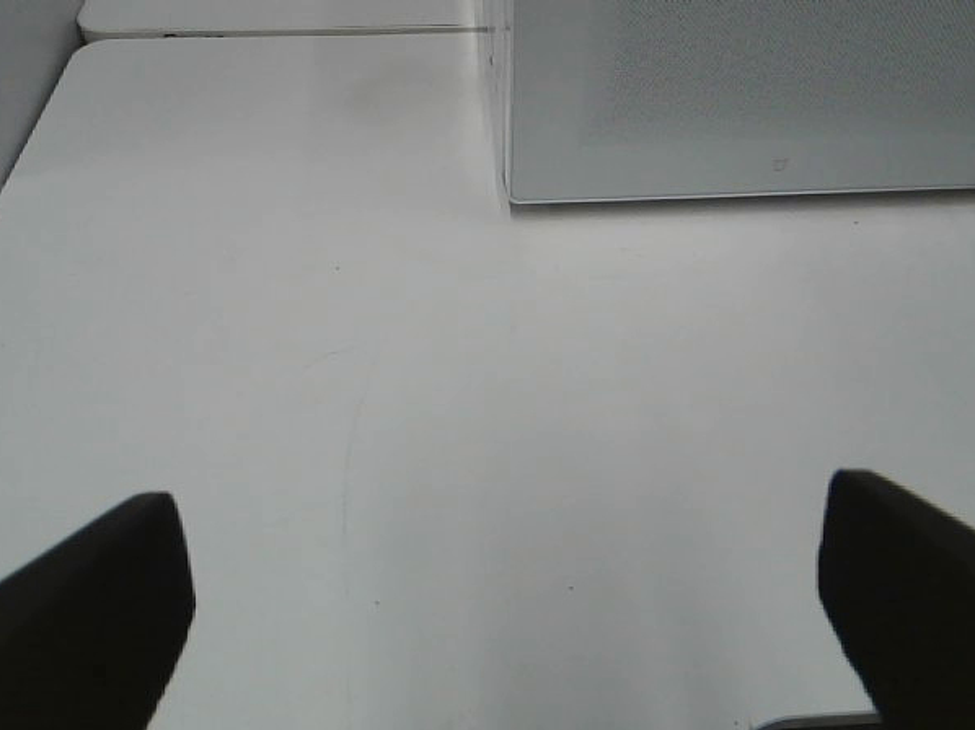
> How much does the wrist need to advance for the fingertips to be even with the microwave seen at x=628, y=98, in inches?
16.1 in.
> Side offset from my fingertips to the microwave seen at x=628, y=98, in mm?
79 mm to the right.
